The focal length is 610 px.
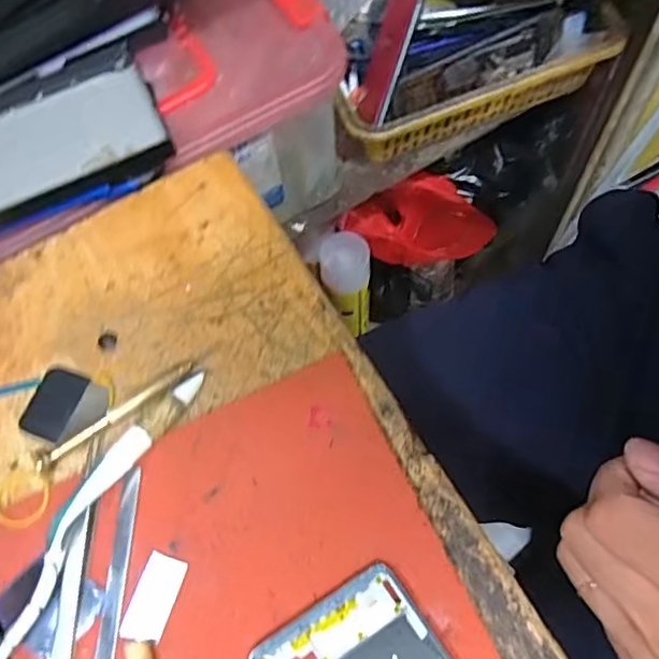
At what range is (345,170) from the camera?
58.7 centimetres

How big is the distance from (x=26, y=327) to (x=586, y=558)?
0.306m

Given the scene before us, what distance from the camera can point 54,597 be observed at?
0.263 metres

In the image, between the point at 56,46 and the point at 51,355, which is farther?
the point at 56,46

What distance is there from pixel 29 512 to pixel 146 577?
70 millimetres

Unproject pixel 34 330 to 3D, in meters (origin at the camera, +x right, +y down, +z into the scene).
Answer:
(-0.164, 0.001, 0.338)

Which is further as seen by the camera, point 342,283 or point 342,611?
point 342,283

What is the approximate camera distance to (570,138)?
779mm

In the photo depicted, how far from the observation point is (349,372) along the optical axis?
31.4cm

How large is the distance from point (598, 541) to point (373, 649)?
104mm

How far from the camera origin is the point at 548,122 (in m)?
0.766

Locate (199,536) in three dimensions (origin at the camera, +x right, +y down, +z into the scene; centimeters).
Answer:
(-6.2, 10.0, 28.0)

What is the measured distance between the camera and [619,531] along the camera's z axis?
0.213 m

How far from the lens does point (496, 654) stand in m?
0.253

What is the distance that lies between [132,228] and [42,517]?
0.557 feet

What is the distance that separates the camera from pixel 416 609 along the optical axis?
0.258m

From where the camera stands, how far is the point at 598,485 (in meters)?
0.228

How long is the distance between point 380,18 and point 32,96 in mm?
340

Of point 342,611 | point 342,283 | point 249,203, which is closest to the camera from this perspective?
point 342,611

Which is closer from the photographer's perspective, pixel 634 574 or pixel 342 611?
pixel 634 574

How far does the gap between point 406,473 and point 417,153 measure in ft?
1.256

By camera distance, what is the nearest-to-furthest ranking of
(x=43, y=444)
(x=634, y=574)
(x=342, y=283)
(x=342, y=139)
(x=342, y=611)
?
1. (x=634, y=574)
2. (x=342, y=611)
3. (x=43, y=444)
4. (x=342, y=139)
5. (x=342, y=283)

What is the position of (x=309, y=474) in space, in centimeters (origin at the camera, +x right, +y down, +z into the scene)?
(-1.0, 7.2, 29.1)
